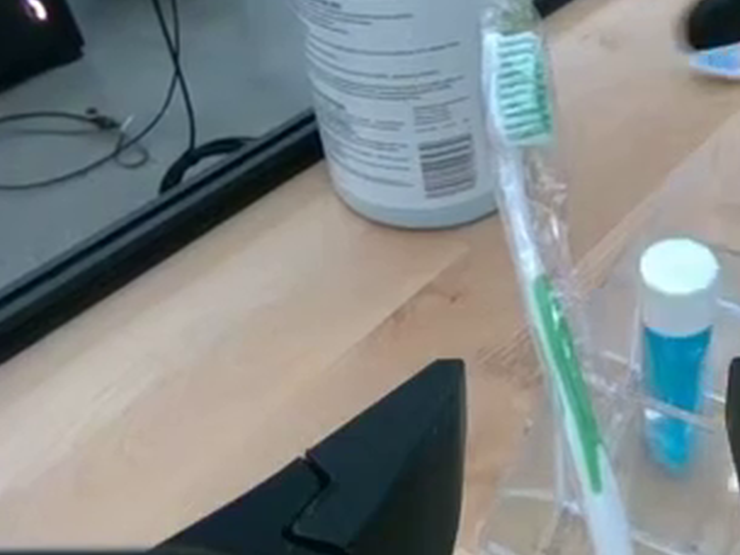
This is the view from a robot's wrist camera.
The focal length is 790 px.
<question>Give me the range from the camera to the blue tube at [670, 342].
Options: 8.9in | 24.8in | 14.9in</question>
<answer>8.9in</answer>
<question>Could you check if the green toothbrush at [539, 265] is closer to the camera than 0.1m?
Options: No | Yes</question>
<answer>No</answer>
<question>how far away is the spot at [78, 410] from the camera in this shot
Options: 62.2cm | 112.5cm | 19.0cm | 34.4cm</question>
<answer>34.4cm</answer>
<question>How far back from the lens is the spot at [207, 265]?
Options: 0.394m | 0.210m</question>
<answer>0.394m</answer>
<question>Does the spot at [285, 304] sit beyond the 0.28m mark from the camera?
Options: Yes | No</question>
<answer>Yes</answer>
